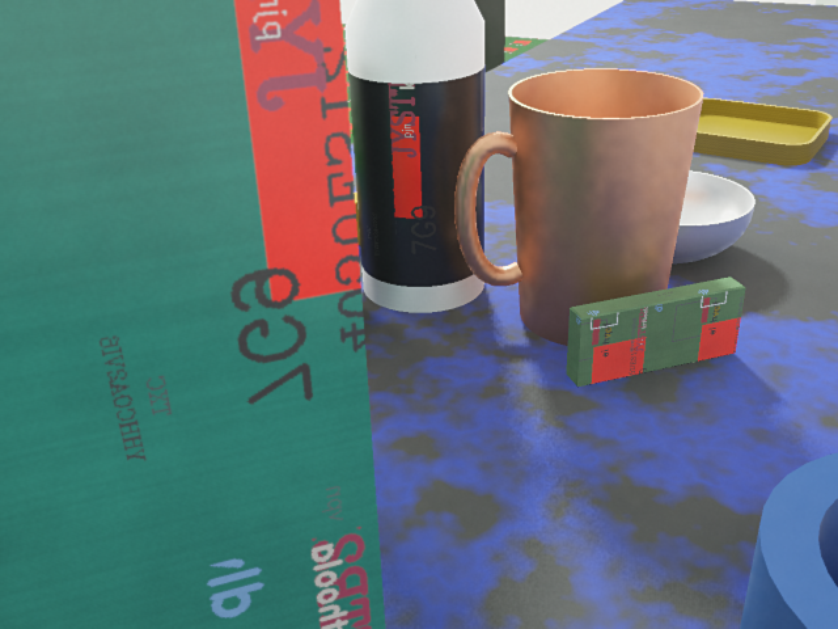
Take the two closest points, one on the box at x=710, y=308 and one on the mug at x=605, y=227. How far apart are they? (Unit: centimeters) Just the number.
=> 1.1
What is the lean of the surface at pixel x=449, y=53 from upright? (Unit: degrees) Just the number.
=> 0
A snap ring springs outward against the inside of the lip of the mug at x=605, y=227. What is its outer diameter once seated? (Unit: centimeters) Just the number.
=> 8.4
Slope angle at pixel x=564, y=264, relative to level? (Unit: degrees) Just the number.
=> 86
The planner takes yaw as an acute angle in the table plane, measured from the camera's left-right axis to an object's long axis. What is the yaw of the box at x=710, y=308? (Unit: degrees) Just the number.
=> 18
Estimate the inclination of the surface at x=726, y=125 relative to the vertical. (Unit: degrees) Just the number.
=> 90
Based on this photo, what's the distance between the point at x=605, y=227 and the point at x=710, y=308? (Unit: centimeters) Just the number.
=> 6.2
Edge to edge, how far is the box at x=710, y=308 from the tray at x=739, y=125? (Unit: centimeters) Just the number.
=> 27.3
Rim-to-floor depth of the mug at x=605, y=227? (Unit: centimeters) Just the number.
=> 11.2
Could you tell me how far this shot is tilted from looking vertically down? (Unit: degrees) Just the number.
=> 61
